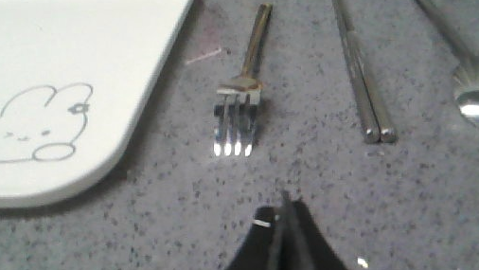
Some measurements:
How much more forward travel do the fingers need to be level with the tray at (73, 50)? Answer in centimetres. A rough figure will do. Answer in JSON.
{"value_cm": 22}
Should you shift left or right to be lined up with the tray? Answer in JSON.
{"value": "left"}
